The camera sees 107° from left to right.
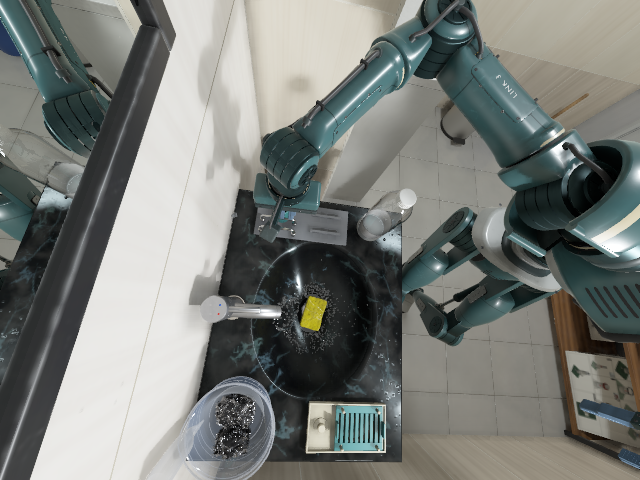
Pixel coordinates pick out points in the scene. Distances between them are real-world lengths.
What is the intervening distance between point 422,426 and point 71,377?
164.7cm

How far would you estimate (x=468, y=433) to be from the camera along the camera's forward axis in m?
1.351

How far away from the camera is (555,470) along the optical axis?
3.579 feet

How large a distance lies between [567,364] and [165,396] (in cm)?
215.3

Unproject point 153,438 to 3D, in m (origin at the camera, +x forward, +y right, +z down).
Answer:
(0.335, -0.232, 0.277)

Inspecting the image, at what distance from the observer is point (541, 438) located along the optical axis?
138.7 cm

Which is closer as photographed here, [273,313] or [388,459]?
[273,313]

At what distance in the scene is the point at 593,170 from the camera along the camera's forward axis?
1.037 ft

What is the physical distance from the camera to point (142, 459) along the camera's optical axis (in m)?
0.311

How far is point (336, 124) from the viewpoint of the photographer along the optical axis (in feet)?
1.008

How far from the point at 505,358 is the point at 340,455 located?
4.915 feet

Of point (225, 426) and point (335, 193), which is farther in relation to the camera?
point (335, 193)

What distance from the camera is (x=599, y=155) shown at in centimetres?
35.8

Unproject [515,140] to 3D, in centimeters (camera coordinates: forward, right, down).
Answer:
(34.0, 27.7, -14.1)

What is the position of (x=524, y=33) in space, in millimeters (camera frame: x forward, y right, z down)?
(1373, 1169, -1181)

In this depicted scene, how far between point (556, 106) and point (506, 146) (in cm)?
227.3

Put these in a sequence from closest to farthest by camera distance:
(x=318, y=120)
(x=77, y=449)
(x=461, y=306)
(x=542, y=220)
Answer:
(x=77, y=449)
(x=318, y=120)
(x=542, y=220)
(x=461, y=306)

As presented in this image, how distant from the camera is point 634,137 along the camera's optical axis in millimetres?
1617

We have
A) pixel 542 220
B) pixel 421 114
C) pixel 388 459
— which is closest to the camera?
pixel 542 220

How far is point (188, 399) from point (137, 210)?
1.346ft

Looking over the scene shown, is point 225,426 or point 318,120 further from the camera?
point 225,426

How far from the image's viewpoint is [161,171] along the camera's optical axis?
27.0 cm

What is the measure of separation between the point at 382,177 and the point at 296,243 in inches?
49.00
